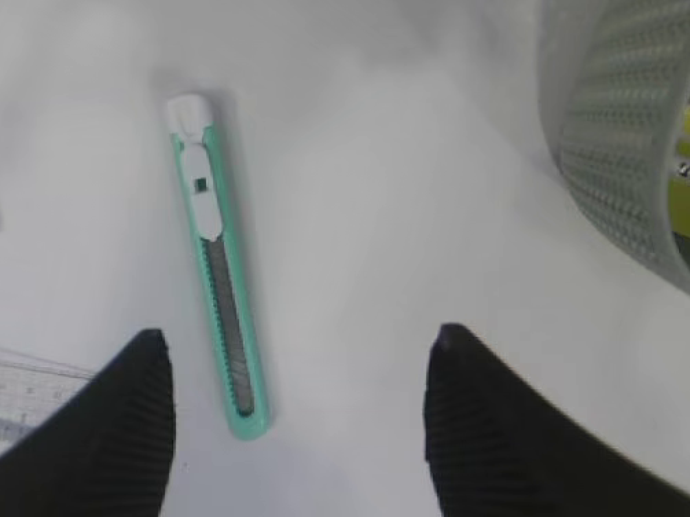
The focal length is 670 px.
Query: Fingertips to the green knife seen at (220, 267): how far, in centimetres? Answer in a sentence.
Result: The green knife seen at (220, 267) lies roughly 12.3 centimetres from the fingertips.
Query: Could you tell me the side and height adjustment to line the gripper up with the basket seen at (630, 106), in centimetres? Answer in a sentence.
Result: To line the gripper up with the basket seen at (630, 106), it should move 8.9 centimetres right and 2.3 centimetres up.
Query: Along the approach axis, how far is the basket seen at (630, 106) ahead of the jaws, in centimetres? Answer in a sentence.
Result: The forward offset of the basket seen at (630, 106) from the gripper's fingertips along the approach axis is 7.0 centimetres.
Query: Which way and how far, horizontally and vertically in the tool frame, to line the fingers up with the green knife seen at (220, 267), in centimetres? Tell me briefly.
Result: It's 2.5 centimetres left and 4.6 centimetres down.
